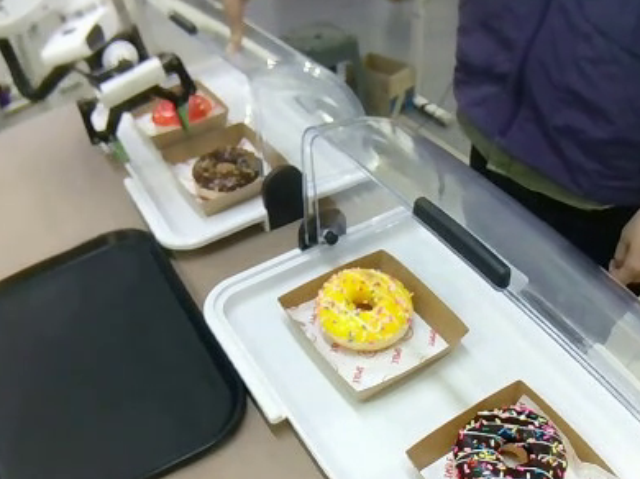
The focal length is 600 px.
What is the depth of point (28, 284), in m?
0.686
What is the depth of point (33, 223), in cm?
75.7
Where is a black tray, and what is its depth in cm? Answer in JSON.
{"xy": [100, 383], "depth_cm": 58.4}
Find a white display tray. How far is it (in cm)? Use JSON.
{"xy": [356, 440], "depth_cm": 51.2}
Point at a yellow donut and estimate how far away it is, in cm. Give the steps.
Location: (363, 305)
Edge pixels: (319, 310), (412, 310)
Span in the image = 412 - 319 = 93 px
Real span ≈ 8.9 cm
Depth = focal length * real span / span in the image = 600 * 8.9 / 93 = 57.4 cm
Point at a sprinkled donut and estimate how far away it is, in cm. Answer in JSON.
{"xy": [509, 453], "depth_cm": 45.8}
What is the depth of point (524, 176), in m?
0.688
